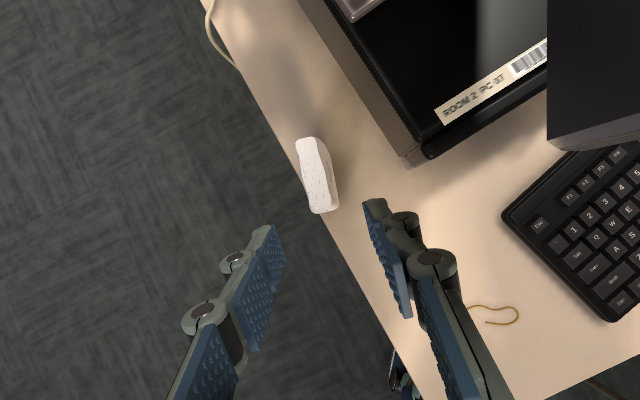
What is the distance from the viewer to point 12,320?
47.04 inches

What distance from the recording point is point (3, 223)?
47.15 inches

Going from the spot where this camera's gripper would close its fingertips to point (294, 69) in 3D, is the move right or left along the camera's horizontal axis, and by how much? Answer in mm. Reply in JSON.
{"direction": "left", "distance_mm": 29}

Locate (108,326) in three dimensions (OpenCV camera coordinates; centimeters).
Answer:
(-75.7, 45.3, 116.0)

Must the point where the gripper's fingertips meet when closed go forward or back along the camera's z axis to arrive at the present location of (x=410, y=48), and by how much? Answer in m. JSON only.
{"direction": "forward", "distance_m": 0.073}

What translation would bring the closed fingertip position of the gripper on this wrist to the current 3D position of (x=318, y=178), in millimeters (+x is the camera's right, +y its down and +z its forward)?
(-3, -42, 96)

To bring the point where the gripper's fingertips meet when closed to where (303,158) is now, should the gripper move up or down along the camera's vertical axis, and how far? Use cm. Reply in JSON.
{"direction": "up", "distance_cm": 5.8}

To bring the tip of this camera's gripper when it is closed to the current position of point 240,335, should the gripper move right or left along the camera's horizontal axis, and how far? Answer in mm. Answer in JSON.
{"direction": "left", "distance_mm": 33}

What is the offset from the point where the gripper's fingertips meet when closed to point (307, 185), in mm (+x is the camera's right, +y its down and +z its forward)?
(-12, -37, 98)

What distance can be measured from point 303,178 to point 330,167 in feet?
0.127

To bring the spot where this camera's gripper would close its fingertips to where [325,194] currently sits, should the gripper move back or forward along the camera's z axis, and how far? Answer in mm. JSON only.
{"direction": "forward", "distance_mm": 98}

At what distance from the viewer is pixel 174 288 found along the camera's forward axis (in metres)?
1.137

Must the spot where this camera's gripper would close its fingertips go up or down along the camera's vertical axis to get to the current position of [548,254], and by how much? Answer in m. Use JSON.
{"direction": "down", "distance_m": 0.028}

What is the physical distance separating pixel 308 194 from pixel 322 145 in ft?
0.147

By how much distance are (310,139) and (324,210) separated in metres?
0.060

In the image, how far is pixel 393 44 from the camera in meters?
0.242

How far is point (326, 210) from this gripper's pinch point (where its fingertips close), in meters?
0.110

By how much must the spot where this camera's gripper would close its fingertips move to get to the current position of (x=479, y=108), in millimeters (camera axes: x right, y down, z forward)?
(115, -92, 69)

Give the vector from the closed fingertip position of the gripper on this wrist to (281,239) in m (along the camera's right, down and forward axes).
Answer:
(-0.132, 0.110, 0.934)

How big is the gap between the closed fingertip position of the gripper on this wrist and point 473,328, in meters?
0.093
